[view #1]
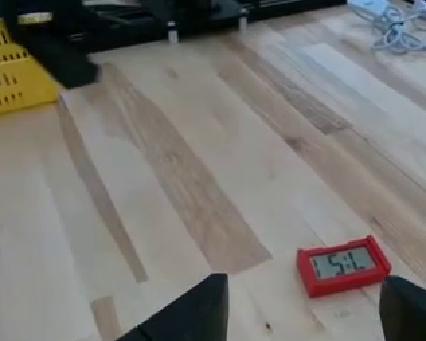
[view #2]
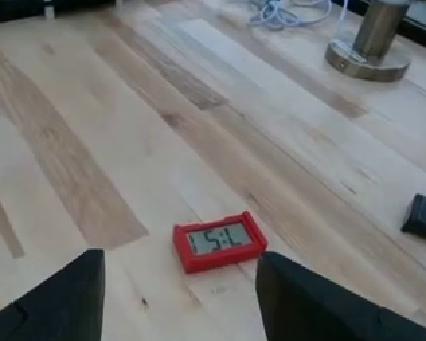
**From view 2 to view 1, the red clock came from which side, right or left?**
left

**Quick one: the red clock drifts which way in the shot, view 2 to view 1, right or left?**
right

